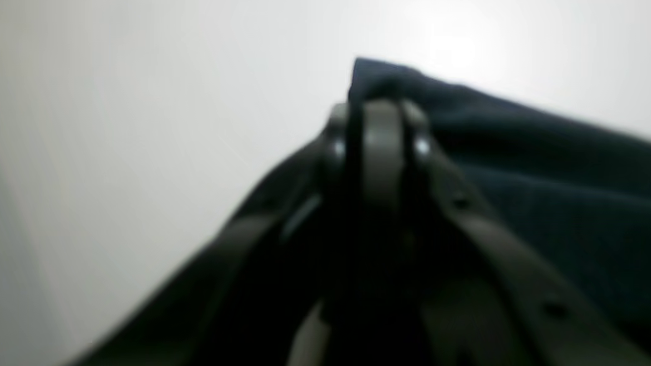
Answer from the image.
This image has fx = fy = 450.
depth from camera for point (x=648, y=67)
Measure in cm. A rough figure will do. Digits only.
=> 20
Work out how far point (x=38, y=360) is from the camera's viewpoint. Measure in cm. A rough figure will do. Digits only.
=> 19
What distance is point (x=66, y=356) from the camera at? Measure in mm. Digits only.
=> 194
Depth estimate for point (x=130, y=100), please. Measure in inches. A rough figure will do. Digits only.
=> 9
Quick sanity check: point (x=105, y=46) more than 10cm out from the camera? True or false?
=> True.
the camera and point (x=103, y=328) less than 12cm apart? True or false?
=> False.
